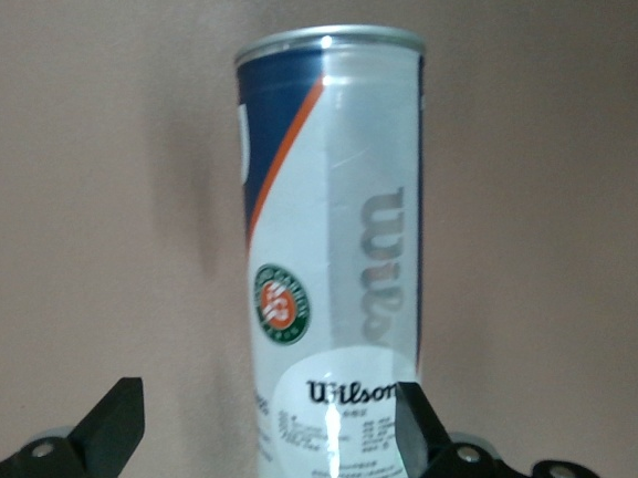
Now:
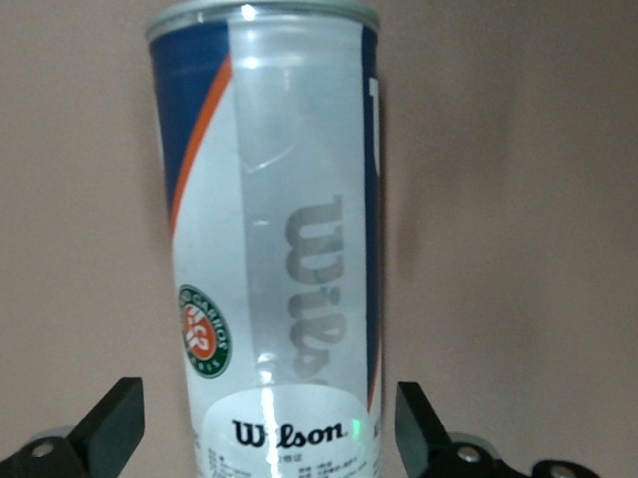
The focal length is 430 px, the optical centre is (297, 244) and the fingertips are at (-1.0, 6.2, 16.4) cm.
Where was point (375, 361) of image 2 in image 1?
[422, 330]
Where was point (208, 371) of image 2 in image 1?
[286, 339]
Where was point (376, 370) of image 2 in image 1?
[422, 337]
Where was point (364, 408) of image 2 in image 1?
[414, 371]
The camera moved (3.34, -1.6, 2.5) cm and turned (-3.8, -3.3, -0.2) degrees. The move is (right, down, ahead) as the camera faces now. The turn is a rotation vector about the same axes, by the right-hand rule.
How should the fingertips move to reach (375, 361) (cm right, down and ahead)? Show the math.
Same point in image 1: (422, 330)
Lens distortion: small
Corrected for the turn = (422, 330) rotated by (3.8, 3.3, 0.2) degrees = (448, 302)
Shift in x = 448 - 375 = 73 px
Pixels from centre = 448 - 297 = 151 px
Depth = (focal length · move right - pixels from centre · move ahead) / shift = (430 · 3.34 - 151 · 2.5) / 73 = (1436.2 - 377.5) / 73 = 1058.7 / 73 = 14.5 cm
Right of the camera = (x - centre x) · depth / focal length = (375 - 297) · 14.5 / 430 = 2.6 cm
Down from the camera = (y - centre y) · depth / focal length = (361 - 244) · 14.5 / 430 = 3.9 cm
From the fingertips = (right, down, depth) - fingertips = (2.6, 3.9, 14.5) - (-1.0, 6.2, 16.4) = (3.6, -2.3, -1.9) cm
Is that point where the fingertips would close? no
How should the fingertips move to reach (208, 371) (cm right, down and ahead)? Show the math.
Same point in image 1: (286, 339)
Lens distortion: small
Corrected for the turn = (286, 339) rotated by (3.8, 3.3, 0.2) degrees = (310, 309)
Shift in x = 310 - 208 = 102 px
Pixels from centre = 310 - 297 = 13 px
Depth = (focal length · move right - pixels from centre · move ahead) / shift = (430 · 3.34 - 13 · 2.5) / 102 = (1436.2 - 32.5) / 102 = 1403.7 / 102 = 13.8 cm
Right of the camera = (x - centre x) · depth / focal length = (208 - 297) · 13.8 / 430 = -2.9 cm
Down from the camera = (y - centre y) · depth / focal length = (371 - 244) · 13.8 / 430 = 4.1 cm
From the fingertips = (right, down, depth) - fingertips = (-2.9, 4.1, 13.8) - (-1.0, 6.2, 16.4) = (-1.9, -2.1, -2.6) cm
Is that point where the fingertips would close? no
